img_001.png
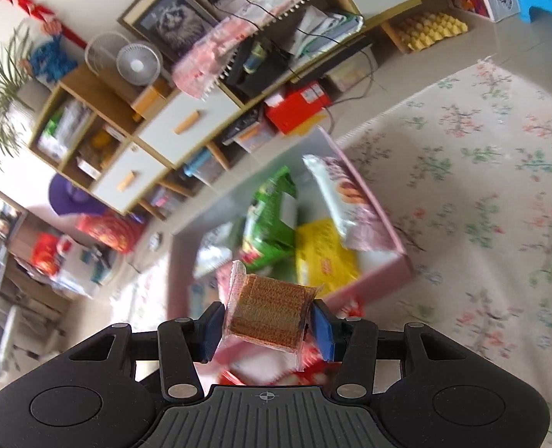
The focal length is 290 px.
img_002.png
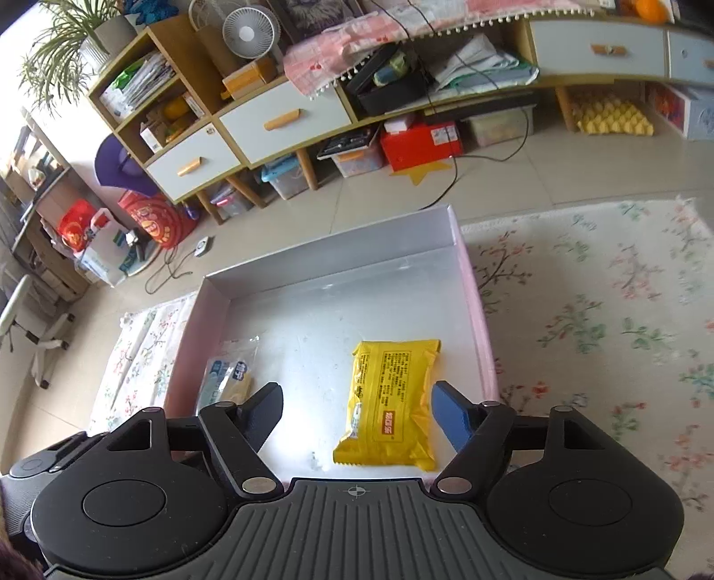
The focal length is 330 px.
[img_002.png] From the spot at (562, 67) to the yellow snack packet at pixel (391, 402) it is 95 cm.
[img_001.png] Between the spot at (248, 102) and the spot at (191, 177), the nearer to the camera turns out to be the spot at (248, 102).
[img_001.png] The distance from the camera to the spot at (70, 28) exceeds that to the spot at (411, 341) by 71 cm.
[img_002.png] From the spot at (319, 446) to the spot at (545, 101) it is 114 cm.
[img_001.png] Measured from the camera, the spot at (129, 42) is 87 cm away.
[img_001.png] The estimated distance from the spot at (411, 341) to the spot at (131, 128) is 117 cm.
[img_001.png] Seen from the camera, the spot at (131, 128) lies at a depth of 99 cm.
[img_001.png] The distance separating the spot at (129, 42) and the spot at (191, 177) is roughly 67 cm.
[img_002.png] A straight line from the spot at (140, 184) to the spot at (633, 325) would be 148 cm long.
